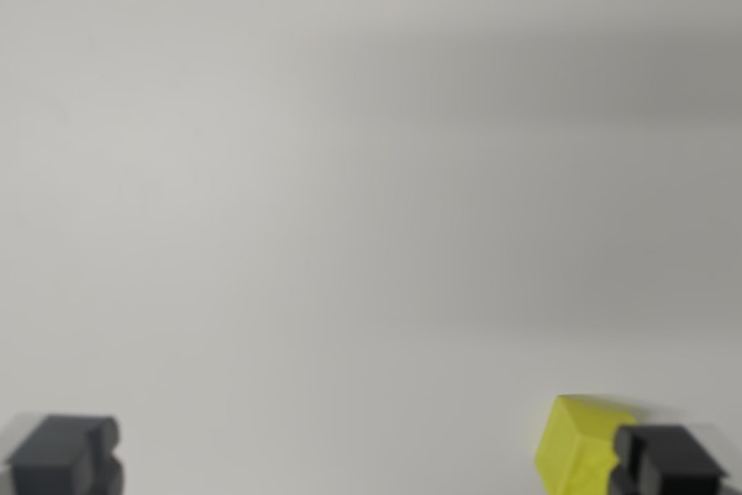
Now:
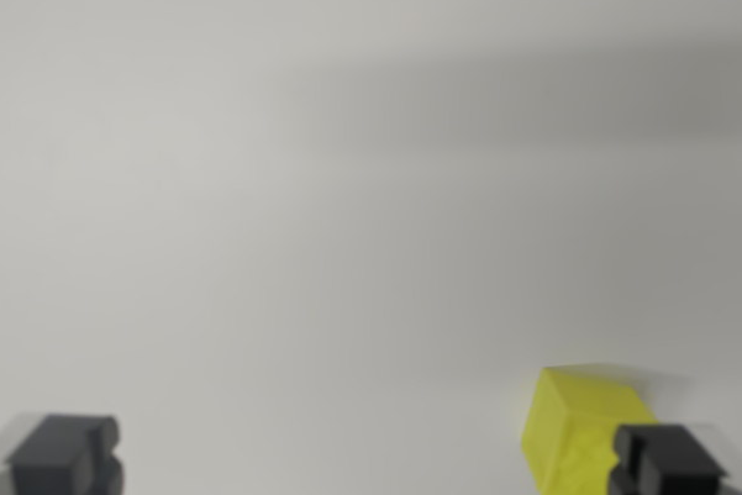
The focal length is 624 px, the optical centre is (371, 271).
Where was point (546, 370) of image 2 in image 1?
[560, 398]
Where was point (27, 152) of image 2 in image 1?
[125, 191]
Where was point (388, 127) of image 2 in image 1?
[437, 186]
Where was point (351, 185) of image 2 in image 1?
[402, 233]
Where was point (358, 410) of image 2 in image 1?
[394, 425]
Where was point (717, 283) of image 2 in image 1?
[711, 330]
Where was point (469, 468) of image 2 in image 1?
[488, 479]
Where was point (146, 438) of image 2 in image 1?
[206, 441]
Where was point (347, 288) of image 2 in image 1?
[392, 319]
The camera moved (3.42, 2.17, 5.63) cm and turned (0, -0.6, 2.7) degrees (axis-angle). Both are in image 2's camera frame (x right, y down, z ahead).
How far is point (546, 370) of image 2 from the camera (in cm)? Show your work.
In image 1: (560, 398)
Lens distortion: small
With the camera's turn undone = (560, 398) rotated by (0, 0.6, -2.7) degrees = (573, 389)
Disparity in x = 573 − 546 = 27 px
Pixels from centre = 573 − 371 = 202 px
Depth = (focal length × move right − pixels from centre × move ahead) ÷ disparity = (624 × 3.42 − 202 × 5.63) ÷ 27 = (2134.08 − 1137.26) ÷ 27 = 996.82 ÷ 27 = 36.9 cm
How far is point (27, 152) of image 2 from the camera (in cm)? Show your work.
In image 1: (125, 191)
Lens distortion: small
With the camera's turn undone = (125, 191) rotated by (0, 0.6, -2.7) degrees = (129, 203)
Disparity in x = 129 − 27 = 102 px
Pixels from centre = 129 − 371 = -242 px
Depth = (focal length × move right − pixels from centre × move ahead) ÷ disparity = (624 × 3.42 − (-242) × 5.63) ÷ 102 = (2134.08 − (-1362.46)) ÷ 102 = 3496.54 ÷ 102 = 34.3 cm
